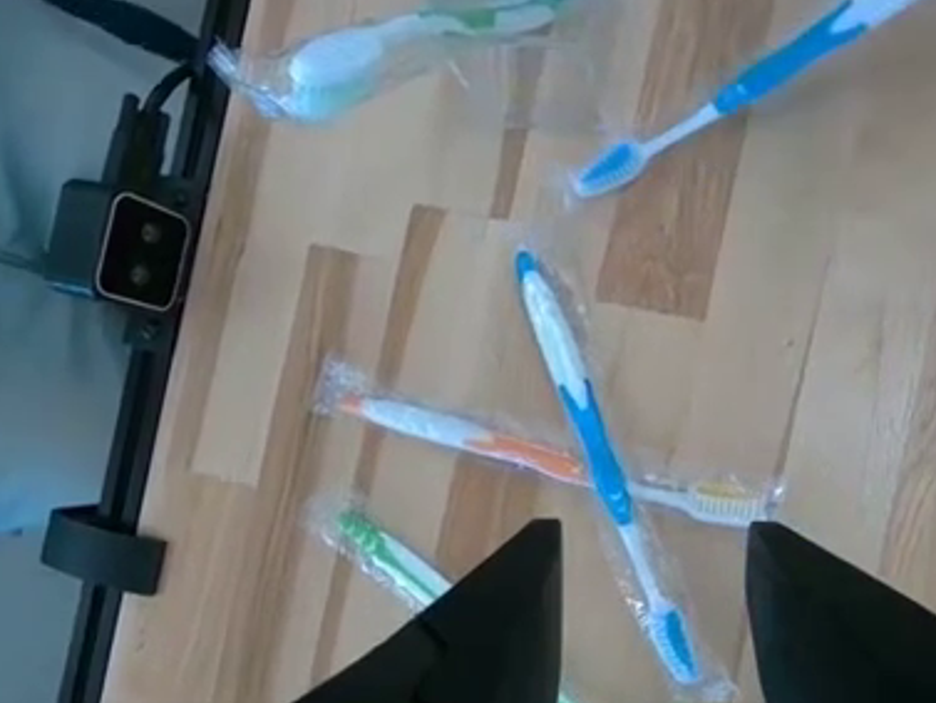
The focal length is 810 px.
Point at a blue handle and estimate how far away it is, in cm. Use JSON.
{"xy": [818, 40], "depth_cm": 31.4}
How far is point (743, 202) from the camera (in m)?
0.330
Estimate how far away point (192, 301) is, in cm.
36.6
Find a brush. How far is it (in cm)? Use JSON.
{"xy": [393, 562], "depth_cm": 34.4}
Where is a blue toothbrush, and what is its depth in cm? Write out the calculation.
Position in the image: (554, 334)
Edges: (522, 248), (688, 685)
Size in pixels = √((688 - 522)² + (685 - 248)²) = 467 px
Real size ≈ 19.3 cm
Distance = focal length × real size / size in pixels = 810 × 19.3 / 467 = 33.5 cm
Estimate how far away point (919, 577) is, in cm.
31.5
